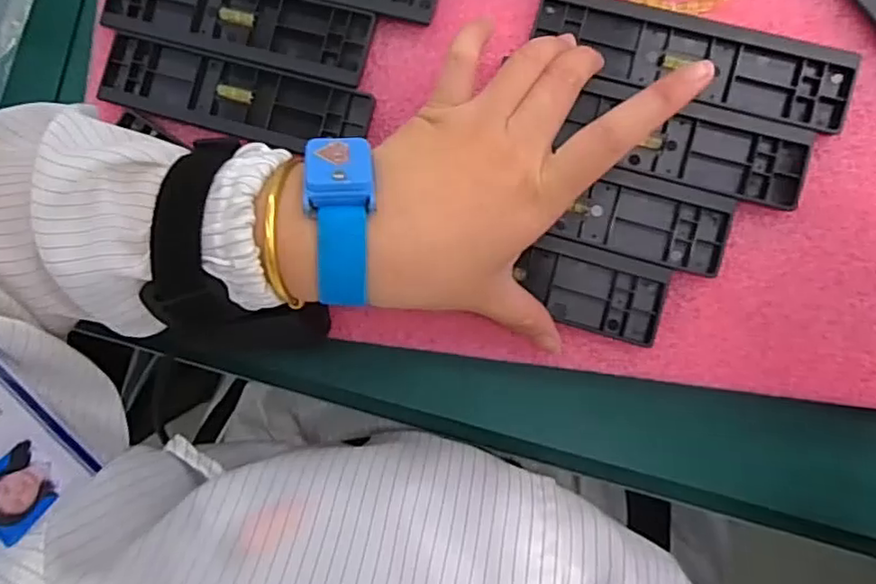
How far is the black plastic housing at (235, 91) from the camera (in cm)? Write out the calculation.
Opposite edges: (104, 68), (369, 132)
Actual size ≈ 15.4 cm
Size in pixels = √((369 − 104)² + (132 − 68)²) = 273 px
Focal length ≈ 630 px
Depth = focal length × actual size ÷ size in pixels = 630 × 15.4 ÷ 273 = 35.5 cm
